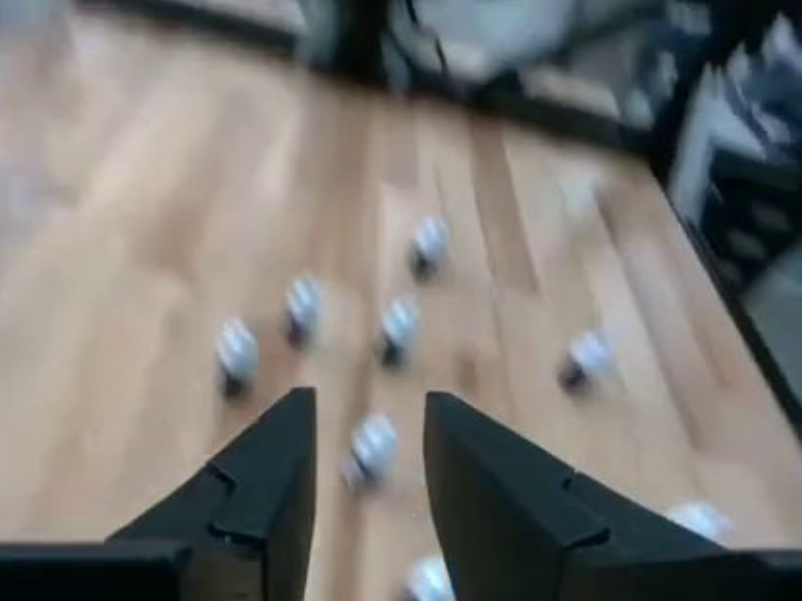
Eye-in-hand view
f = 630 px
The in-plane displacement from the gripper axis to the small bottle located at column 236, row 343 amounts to 5.9 cm left and 7.4 cm down.
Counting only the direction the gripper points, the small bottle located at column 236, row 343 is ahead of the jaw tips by 21.5 cm.
